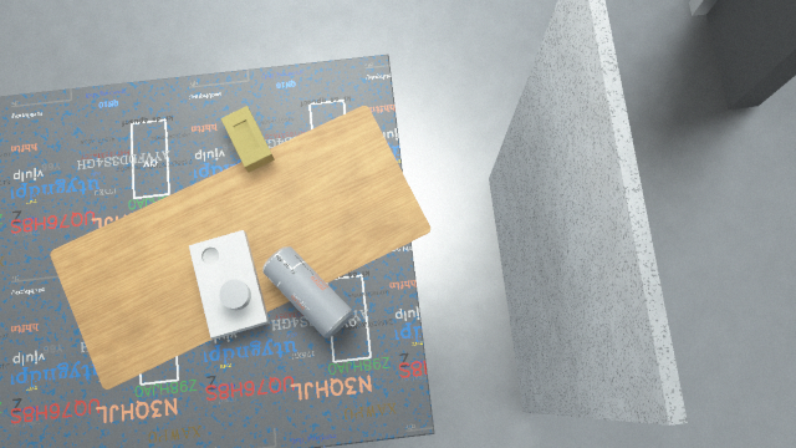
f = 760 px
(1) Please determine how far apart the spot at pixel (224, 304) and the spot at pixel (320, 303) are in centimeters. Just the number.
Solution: 13
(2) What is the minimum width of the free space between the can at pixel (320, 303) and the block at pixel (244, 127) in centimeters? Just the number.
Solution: 13
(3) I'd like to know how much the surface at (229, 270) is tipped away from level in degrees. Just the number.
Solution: 0
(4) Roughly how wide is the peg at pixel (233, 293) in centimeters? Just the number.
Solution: 4
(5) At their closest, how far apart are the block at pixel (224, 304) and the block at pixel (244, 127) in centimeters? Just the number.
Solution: 9
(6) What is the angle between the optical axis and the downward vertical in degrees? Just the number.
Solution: 13
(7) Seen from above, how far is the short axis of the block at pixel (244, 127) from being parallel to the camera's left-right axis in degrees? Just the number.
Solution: 26
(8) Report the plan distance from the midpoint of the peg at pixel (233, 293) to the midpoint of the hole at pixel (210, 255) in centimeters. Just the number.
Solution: 7
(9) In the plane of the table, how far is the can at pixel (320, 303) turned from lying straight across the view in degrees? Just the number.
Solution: 46
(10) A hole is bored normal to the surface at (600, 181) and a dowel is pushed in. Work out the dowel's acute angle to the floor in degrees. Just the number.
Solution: 0
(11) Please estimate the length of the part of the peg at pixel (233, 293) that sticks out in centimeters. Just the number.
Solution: 2
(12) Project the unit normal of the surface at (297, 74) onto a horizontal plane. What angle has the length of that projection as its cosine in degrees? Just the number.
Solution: 90
